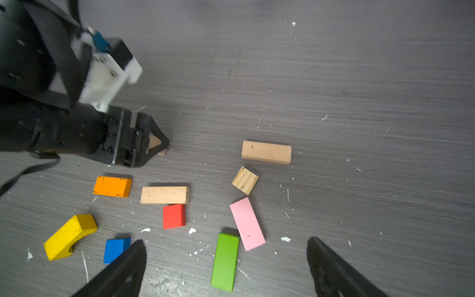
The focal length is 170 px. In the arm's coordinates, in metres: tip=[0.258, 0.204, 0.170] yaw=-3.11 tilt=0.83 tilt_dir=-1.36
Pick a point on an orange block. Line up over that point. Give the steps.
Orange block: at (114, 187)
Going straight down, the gripper lands at: (246, 225)
Error right in the image ≈ -0.212 m
Error up in the image ≈ 0.055 m
Image right, in the arm's axes = (cos(yaw), sin(yaw)) = (cos(-3.11), sin(-3.11)) = (-1.000, -0.032)
Image up, in the arm's axes = (-sin(yaw), cos(yaw)) = (0.032, -1.000)
Move = error right × image right + error up × image up = -0.212 × (-1.000, -0.032) + 0.055 × (0.032, -1.000) = (0.214, -0.048) m
New position = tip + move = (0.258, 0.204) + (0.214, -0.048) = (0.472, 0.156) m
Length of the move = √(0.214² + (-0.048)²) = 0.219 m
Lined up before the move (within 0.02 m)? 0.219 ≥ 0.02, so no
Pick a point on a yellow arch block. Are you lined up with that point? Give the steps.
Yellow arch block: at (81, 226)
Going straight down, the gripper lands at: (246, 225)
Error right in the image ≈ -0.245 m
Error up in the image ≈ 0.000 m
Image right, in the arm's axes = (cos(yaw), sin(yaw)) = (cos(-3.11), sin(-3.11)) = (-1.000, -0.032)
Image up, in the arm's axes = (-sin(yaw), cos(yaw)) = (0.032, -1.000)
Move = error right × image right + error up × image up = -0.245 × (-1.000, -0.032) + 0.000 × (0.032, -1.000) = (0.245, 0.008) m
New position = tip + move = (0.258, 0.204) + (0.245, 0.008) = (0.503, 0.212) m
Length of the move = √(0.245² + 0.008²) = 0.245 m
Lined up (within 0.02 m)? 0.245 ≥ 0.02, so no
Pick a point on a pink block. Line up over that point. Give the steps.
Pink block: at (241, 207)
Going straight down, the gripper lands at: (246, 225)
Error right in the image ≈ -0.005 m
Error up in the image ≈ 0.022 m
Image right, in the arm's axes = (cos(yaw), sin(yaw)) = (cos(-3.11), sin(-3.11)) = (-1.000, -0.032)
Image up, in the arm's axes = (-sin(yaw), cos(yaw)) = (0.032, -1.000)
Move = error right × image right + error up × image up = -0.005 × (-1.000, -0.032) + 0.022 × (0.032, -1.000) = (0.006, -0.022) m
New position = tip + move = (0.258, 0.204) + (0.006, -0.022) = (0.264, 0.182) m
Length of the move = √(0.006² + (-0.022)²) = 0.023 m
Lined up before the move (within 0.02 m)? 0.023 ≥ 0.02, so no
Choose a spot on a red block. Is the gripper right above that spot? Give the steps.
Red block: at (174, 211)
Going straight down, the gripper lands at: (246, 225)
Error right in the image ≈ -0.106 m
Error up in the image ≈ 0.017 m
Image right, in the arm's axes = (cos(yaw), sin(yaw)) = (cos(-3.11), sin(-3.11)) = (-1.000, -0.032)
Image up, in the arm's axes = (-sin(yaw), cos(yaw)) = (0.032, -1.000)
Move = error right × image right + error up × image up = -0.106 × (-1.000, -0.032) + 0.017 × (0.032, -1.000) = (0.107, -0.014) m
New position = tip + move = (0.258, 0.204) + (0.107, -0.014) = (0.365, 0.190) m
Length of the move = √(0.107² + (-0.014)²) = 0.108 m
Lined up (within 0.02 m)? 0.108 ≥ 0.02, so no
